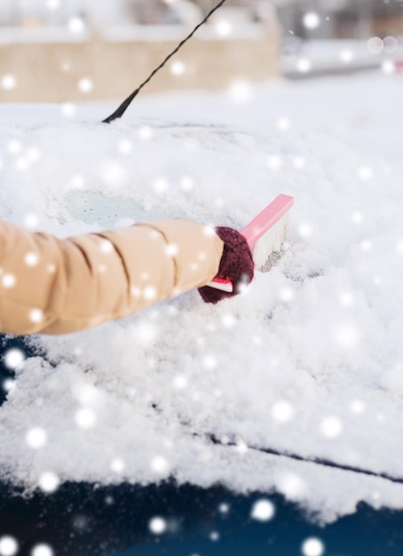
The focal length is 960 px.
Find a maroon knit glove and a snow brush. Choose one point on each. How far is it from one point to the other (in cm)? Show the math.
Maroon knit glove: at (231, 265), depth ≈ 145.2 cm
Snow brush: at (263, 236), depth ≈ 158.8 cm
Difference in the image plane ≈ 7.5 cm
Depth difference = 158.8 - 145.2 = 13.6 cm
Total distance = sqrt(difference in the image plane^2 + depth difference^2) = sqrt(7.5^2 + 13.6^2) = 15.5 cm
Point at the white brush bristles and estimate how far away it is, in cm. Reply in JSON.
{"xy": [270, 242], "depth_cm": 165.2}
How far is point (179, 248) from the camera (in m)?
1.370
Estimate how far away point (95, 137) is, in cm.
189.7
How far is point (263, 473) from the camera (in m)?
1.247
